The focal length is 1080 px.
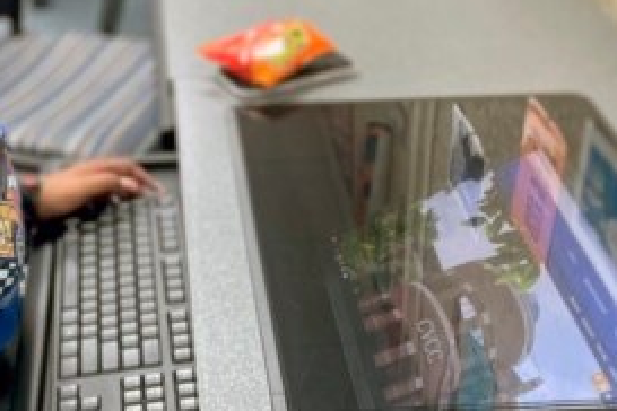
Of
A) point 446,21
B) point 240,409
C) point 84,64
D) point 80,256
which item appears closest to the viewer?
point 240,409

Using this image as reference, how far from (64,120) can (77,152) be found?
0.29 feet

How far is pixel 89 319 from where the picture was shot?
0.96 metres

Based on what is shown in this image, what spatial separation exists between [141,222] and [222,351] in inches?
13.3

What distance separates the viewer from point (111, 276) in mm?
1019

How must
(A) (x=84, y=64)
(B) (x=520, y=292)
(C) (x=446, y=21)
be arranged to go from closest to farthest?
1. (B) (x=520, y=292)
2. (C) (x=446, y=21)
3. (A) (x=84, y=64)

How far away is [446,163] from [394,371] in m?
0.30

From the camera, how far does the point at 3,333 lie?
896mm

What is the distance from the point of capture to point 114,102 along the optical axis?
1612mm

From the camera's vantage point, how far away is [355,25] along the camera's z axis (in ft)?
4.19

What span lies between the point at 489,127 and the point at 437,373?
14.3 inches

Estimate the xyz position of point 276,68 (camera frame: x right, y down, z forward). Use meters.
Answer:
(-0.03, -0.14, 1.11)

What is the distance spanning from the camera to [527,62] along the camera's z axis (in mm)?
1212

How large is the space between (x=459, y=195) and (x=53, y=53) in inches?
37.8

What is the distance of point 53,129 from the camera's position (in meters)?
1.53

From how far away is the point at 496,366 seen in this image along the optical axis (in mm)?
808

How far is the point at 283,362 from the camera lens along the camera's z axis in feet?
2.58

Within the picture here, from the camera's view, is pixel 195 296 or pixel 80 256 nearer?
pixel 195 296

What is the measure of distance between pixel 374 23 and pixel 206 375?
0.63 meters

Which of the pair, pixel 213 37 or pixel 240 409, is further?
pixel 213 37

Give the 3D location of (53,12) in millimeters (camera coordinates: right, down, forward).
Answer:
(-756, -572, 3114)

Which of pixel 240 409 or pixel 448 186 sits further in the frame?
pixel 448 186

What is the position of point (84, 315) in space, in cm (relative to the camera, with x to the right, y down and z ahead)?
(-20, 10, 97)
